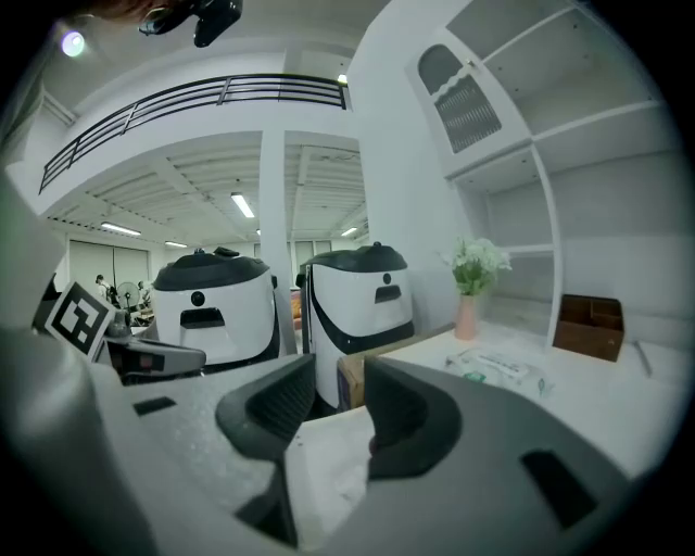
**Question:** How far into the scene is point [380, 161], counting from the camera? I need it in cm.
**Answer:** 116.3 cm

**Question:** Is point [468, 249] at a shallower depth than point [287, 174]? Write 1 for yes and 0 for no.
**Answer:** 1

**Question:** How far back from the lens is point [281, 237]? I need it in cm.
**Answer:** 124.3 cm

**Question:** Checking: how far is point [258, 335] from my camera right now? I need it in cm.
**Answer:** 57.8 cm

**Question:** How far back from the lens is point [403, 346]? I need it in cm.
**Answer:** 53.4 cm

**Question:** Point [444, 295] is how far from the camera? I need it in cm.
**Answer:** 76.4 cm

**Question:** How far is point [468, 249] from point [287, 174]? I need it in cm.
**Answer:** 271.5 cm

